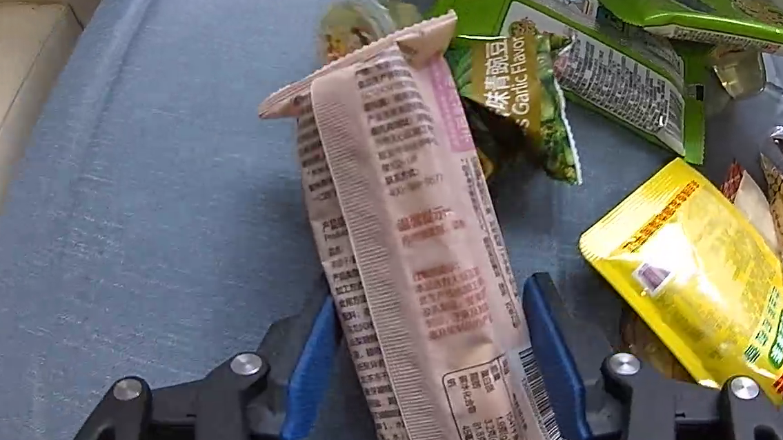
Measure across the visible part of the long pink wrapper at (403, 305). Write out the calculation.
Real span: about 4.6 cm
Opposite edges: (340, 324), (512, 275)
Span in pixels = sqrt((512 - 340)^2 + (324 - 275)^2) = 179 px
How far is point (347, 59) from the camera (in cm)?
11.5
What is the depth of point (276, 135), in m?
0.156
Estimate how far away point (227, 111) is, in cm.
15.6
